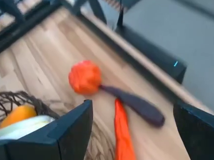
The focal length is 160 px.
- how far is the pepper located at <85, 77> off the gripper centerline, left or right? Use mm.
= left: 89
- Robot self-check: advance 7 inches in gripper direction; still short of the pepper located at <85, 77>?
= Yes.
